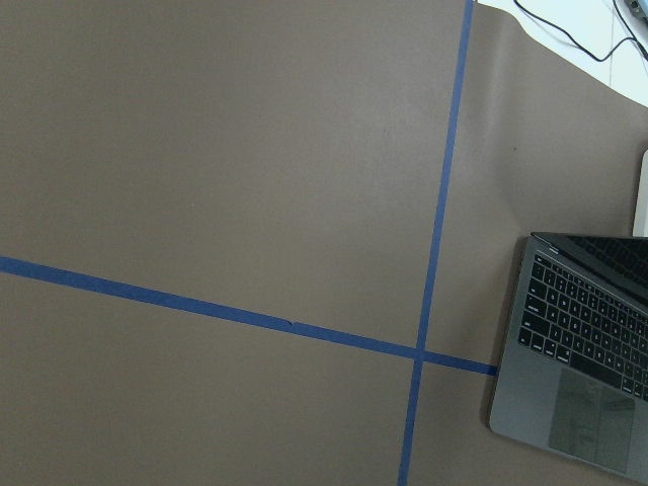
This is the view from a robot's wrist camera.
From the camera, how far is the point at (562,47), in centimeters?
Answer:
75.7 centimeters
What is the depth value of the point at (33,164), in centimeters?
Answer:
31.8 centimeters
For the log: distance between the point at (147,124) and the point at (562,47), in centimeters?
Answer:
69.6 centimeters
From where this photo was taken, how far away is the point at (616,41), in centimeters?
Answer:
82.5 centimeters
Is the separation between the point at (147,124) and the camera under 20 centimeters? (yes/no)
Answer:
No
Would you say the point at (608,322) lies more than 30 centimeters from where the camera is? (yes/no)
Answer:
Yes
